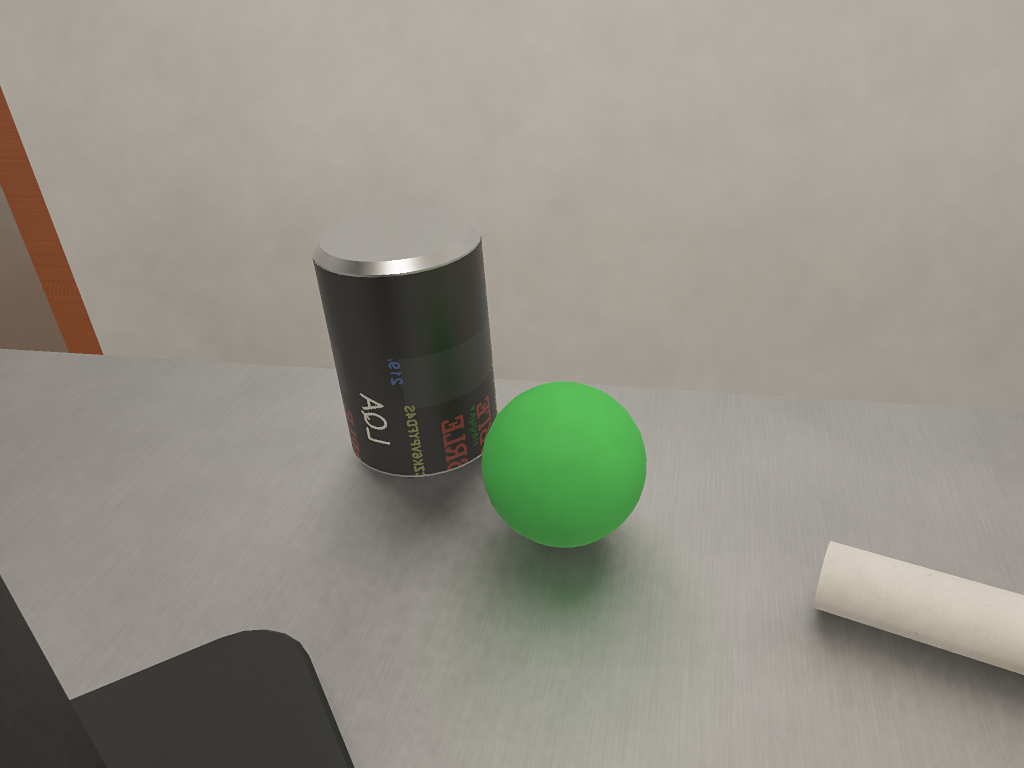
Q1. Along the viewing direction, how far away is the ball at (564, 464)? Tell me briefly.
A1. Close to 29.0 cm.

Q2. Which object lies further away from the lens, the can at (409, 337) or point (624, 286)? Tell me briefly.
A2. It would be point (624, 286).

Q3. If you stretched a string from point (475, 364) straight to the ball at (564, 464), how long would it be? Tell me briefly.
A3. It comes to 8.5 cm.

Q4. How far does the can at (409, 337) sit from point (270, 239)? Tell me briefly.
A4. The distance is about 33.4 cm.

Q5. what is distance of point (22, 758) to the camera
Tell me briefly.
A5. I'd say 13.2 cm.

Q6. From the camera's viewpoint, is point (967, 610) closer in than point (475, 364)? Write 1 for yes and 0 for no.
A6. 1

